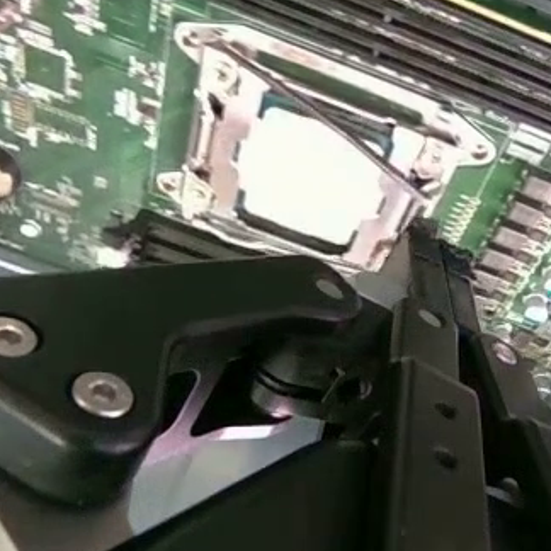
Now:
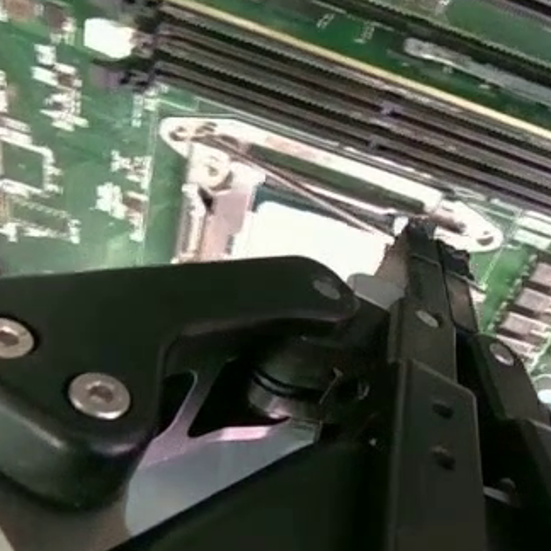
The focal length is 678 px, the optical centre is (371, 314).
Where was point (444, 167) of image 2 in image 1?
[442, 77]
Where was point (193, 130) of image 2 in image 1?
[205, 35]
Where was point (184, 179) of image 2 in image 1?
[196, 84]
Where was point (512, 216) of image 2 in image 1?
[506, 130]
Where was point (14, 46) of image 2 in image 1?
out of view
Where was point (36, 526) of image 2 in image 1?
on the gripper
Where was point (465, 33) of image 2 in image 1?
out of view
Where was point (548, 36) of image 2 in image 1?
out of view
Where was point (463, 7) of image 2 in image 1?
out of view
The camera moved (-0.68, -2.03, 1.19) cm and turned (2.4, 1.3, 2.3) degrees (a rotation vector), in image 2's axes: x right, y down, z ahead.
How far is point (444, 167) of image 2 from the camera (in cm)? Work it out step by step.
Same point in image 1: (442, 77)
Lens distortion: small
Without the rotation = (442, 77) rotated by (-2.4, -1.3, -2.3) degrees = (417, 107)
Disparity in y = 107 - 167 = -60 px
Pixels from centre = 107 - 314 = -207 px
Depth = (focal length · move down - pixels from centre · move ahead) / disparity = (678 · (-2.03) - (-207) · 1.19) / (-60) = (-1376.34 - (-246.33)) / (-60) = -1130.01 / (-60) = 18.8 cm
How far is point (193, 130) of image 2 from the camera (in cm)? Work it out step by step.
Same point in image 1: (205, 35)
Lens distortion: small
Without the rotation = (205, 35) rotated by (-2.4, -1.3, -2.3) degrees = (181, 73)
Disparity in y = 73 - 130 = -57 px
Pixels from centre = 73 - 314 = -241 px
Depth = (focal length · move down - pixels from centre · move ahead) / disparity = (678 · (-2.03) - (-241) · 1.19) / (-57) = (-1376.34 - (-286.79)) / (-57) = -1089.55 / (-57) = 19.1 cm
